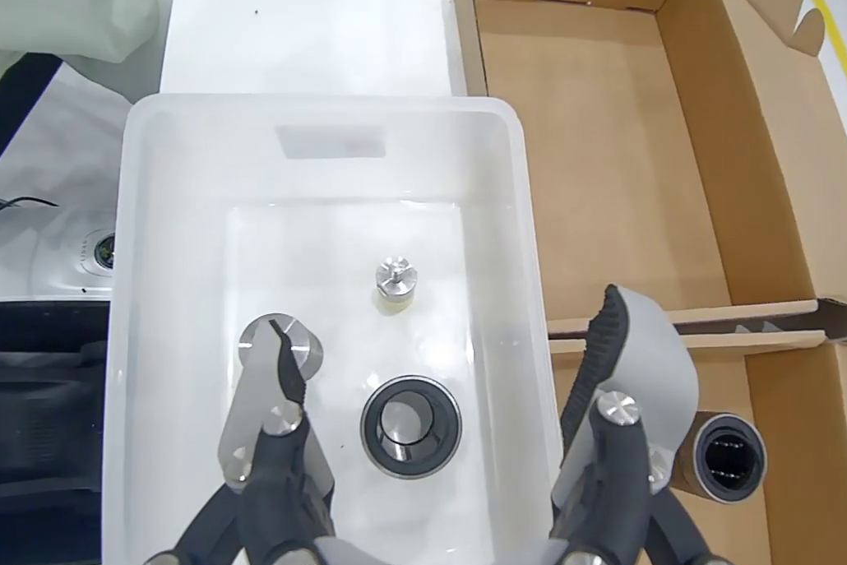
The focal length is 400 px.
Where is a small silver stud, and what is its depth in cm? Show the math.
Position in the image: (395, 281)
Opposite edges: (376, 281), (416, 281)
Size in pixels = 416 − 376 = 40 px
Real size ≈ 2.4 cm
Depth = focal length × real size / size in pixels = 400 × 2.4 / 40 = 24.0 cm
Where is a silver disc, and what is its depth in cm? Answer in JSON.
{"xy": [312, 355], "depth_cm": 23.7}
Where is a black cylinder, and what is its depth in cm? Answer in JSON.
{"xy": [730, 460], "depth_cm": 23.8}
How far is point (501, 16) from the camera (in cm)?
34.6
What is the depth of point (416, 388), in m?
0.207
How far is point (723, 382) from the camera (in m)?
0.312
